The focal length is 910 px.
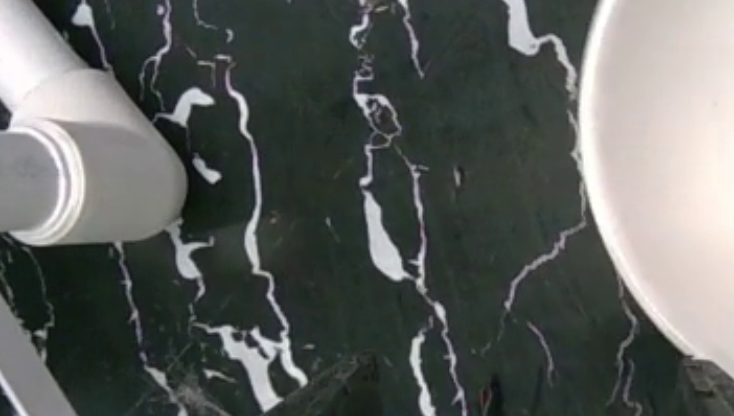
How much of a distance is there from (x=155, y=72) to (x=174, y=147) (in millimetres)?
24

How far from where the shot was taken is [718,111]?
6.96 inches

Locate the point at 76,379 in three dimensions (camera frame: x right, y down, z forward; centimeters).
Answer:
(-9.3, 5.7, 32.4)

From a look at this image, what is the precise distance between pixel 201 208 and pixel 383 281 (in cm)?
6.6

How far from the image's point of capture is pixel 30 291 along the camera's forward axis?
0.333m

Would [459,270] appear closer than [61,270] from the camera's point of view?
Yes

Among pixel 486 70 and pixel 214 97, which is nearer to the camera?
pixel 486 70

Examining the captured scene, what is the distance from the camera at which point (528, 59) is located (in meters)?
0.240

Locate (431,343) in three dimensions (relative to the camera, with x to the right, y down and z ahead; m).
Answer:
(0.019, 0.038, 0.256)

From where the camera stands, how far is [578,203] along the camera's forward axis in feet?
0.765

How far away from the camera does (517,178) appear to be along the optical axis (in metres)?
0.242

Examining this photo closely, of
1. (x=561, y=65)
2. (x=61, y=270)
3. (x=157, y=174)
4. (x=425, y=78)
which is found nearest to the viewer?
(x=561, y=65)

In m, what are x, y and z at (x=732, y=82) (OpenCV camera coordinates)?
(0.074, -0.026, 0.176)

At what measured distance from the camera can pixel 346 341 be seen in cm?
27.1

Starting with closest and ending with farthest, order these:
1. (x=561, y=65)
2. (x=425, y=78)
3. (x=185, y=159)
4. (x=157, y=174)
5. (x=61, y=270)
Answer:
(x=561, y=65)
(x=425, y=78)
(x=157, y=174)
(x=185, y=159)
(x=61, y=270)

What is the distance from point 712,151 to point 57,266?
228mm

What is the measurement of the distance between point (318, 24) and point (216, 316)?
94 mm

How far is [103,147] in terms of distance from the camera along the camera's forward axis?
264 mm

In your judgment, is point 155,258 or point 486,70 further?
point 155,258

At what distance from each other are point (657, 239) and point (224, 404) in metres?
0.167

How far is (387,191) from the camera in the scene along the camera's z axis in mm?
263

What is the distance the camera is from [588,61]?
174 millimetres

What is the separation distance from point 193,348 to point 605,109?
0.171 meters
